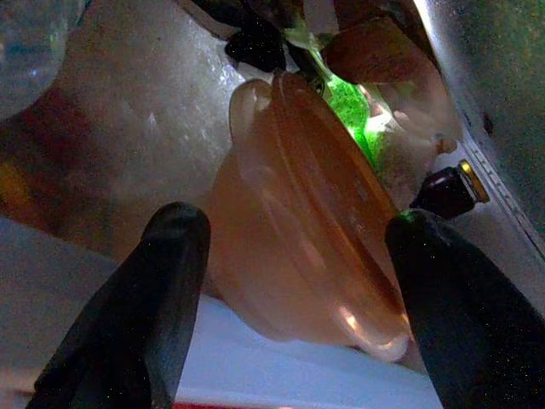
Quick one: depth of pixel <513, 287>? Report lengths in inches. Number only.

2.6

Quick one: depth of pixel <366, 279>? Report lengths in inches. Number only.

4.2

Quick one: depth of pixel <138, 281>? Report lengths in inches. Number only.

2.6

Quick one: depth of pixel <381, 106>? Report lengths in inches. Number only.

15.5

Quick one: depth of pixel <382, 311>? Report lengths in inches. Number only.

4.1

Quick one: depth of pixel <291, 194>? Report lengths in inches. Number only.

4.4

